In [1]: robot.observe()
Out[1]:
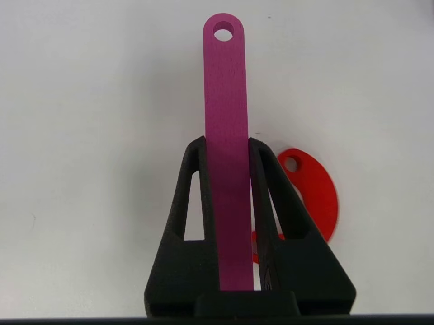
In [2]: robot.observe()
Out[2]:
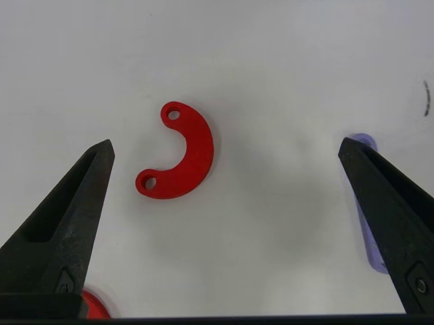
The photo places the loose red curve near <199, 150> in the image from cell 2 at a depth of 197 millimeters.
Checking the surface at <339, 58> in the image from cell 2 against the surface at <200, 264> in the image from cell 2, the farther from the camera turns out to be the surface at <339, 58> in the image from cell 2.
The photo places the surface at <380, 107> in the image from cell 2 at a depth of 206 millimeters.
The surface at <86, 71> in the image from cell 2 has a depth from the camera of 226 millimeters.
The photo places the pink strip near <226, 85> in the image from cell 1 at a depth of 122 millimeters.
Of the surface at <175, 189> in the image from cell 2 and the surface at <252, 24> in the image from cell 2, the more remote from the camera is the surface at <252, 24> in the image from cell 2.
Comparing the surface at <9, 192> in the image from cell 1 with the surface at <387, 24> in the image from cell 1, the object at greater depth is the surface at <387, 24> in the image from cell 1.
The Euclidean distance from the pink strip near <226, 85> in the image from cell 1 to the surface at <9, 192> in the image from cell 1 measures 145 millimeters.
